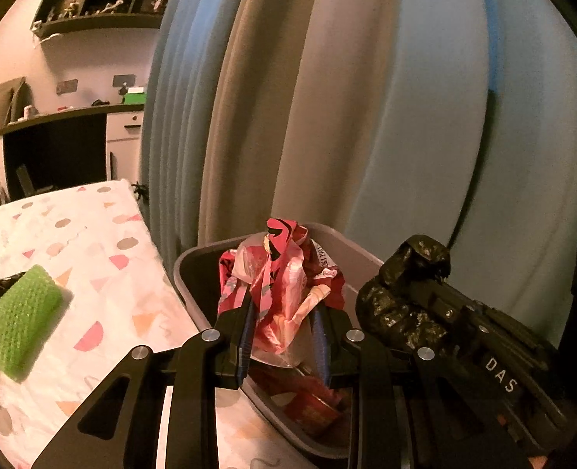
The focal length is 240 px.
How far apart are the spot at x=134, y=292 and the spot at x=219, y=105 in real space, point to point?
Answer: 28.8 cm
How far apart are the spot at x=276, y=423 and the spot at x=430, y=259 in real space, point to point?
Answer: 13.5 cm
How far apart are the spot at x=111, y=167 and the spot at x=453, y=197 in real space, point to point?
Answer: 136.2 cm
Which is nearer to us in this shot, the spot at x=453, y=197 or the spot at x=219, y=105?
Answer: the spot at x=453, y=197
How far from the camera would you say the spot at x=134, y=292 is?
Answer: 19.9 cm
Which of the two, the spot at x=182, y=286 or the spot at x=276, y=423, is further from the camera?
Answer: the spot at x=182, y=286
Find the depth of the spot at x=111, y=167.
Answer: 94.3 cm
